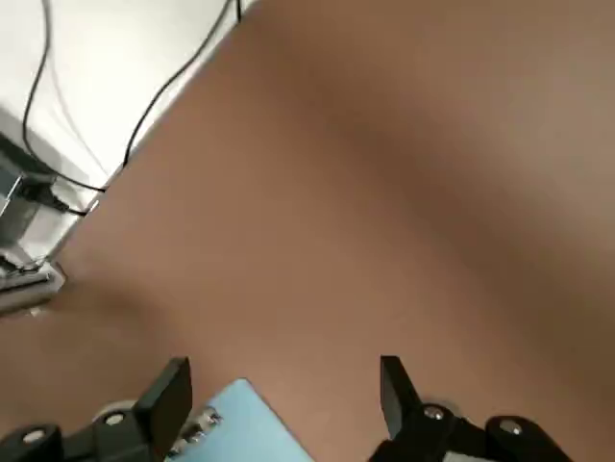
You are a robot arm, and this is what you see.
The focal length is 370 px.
From the fingertips, how far forward (along the gripper axis) is the blue board located at 241,429 in m?

0.305 m

How far across, left or right, is the blue board located at 241,429 from the jaws in m?

left: 0.081 m

